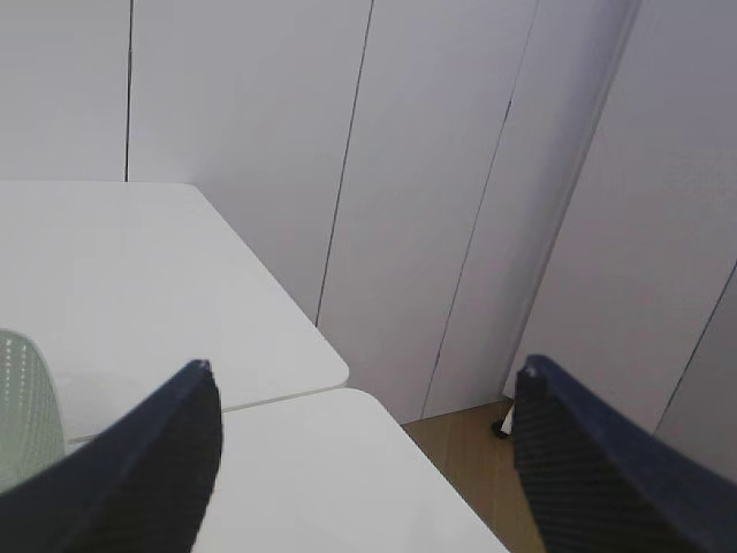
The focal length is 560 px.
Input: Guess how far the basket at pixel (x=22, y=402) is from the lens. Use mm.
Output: 370 mm.
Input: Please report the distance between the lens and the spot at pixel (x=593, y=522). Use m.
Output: 0.084 m.
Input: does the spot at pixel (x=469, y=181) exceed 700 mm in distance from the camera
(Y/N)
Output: Y.
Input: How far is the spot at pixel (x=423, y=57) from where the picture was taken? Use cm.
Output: 113.2 cm.
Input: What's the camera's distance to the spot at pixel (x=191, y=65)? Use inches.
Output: 36.3 in.
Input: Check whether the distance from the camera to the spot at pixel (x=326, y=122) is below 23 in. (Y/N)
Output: N.
